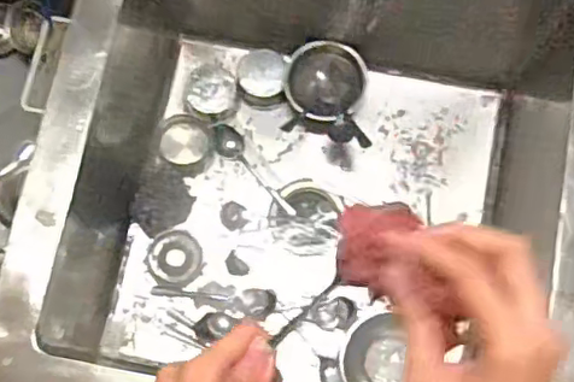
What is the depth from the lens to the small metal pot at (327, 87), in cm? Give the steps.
Opposite edges: (334, 41), (334, 145)
True size across the line of sight ≈ 14.7 cm
Size in pixels = 145 - 41 = 104 px
Focal length ≈ 700 px
Depth = focal length × true size / size in pixels = 700 × 14.7 / 104 = 98.9 cm
